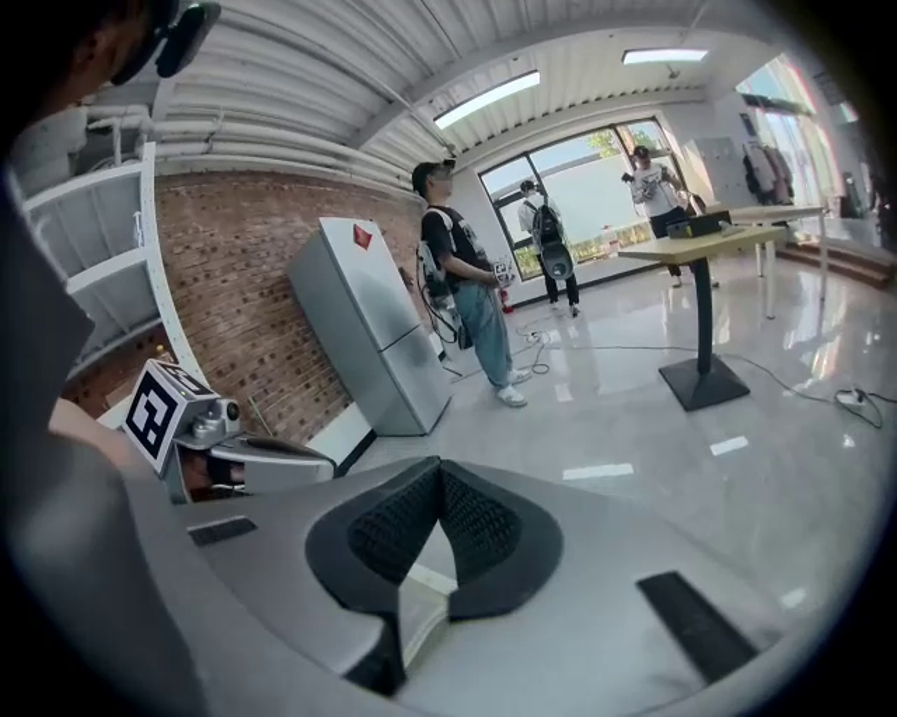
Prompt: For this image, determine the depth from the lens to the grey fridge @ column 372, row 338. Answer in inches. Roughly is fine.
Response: I'd say 45 in.

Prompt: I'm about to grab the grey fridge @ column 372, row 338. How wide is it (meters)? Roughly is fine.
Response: Something like 0.70 m.

